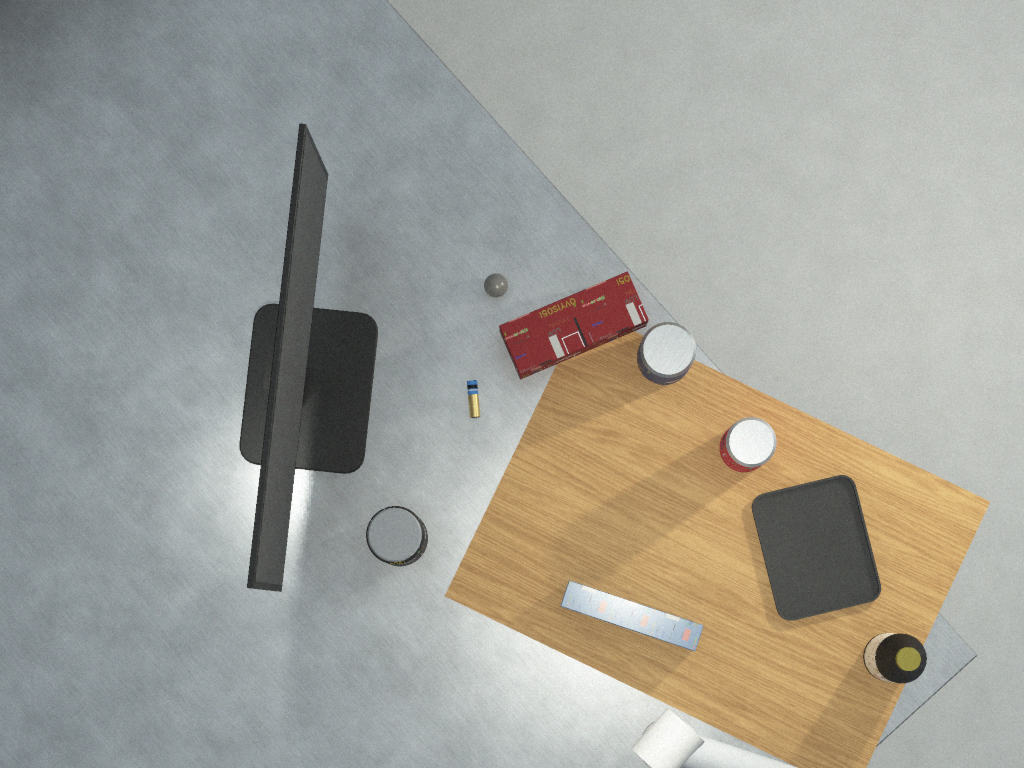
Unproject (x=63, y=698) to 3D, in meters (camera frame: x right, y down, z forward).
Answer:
(-0.602, 0.422, 3.409)

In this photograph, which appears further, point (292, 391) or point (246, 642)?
point (246, 642)

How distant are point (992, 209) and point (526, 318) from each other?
1.162 metres

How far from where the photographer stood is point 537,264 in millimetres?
3459

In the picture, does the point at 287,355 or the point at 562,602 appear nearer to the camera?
the point at 287,355

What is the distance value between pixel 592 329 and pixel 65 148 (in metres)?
0.768

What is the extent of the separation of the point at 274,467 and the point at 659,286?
1.290 metres

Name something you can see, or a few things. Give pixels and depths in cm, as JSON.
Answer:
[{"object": "tray", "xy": [816, 547], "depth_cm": 341.7}, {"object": "monitor", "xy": [302, 378], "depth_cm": 329.1}]

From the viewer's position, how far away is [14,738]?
3.404m

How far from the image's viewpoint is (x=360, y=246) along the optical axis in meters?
3.463

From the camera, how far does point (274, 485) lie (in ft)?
10.108

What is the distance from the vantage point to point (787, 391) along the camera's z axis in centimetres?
418.8

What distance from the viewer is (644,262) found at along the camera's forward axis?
4210 mm

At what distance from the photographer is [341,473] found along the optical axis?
3.431 meters

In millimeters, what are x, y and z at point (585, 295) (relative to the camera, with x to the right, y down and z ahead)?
(98, -118, 3378)

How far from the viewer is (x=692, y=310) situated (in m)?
4.202

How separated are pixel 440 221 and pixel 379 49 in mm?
253

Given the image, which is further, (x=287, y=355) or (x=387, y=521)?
(x=387, y=521)
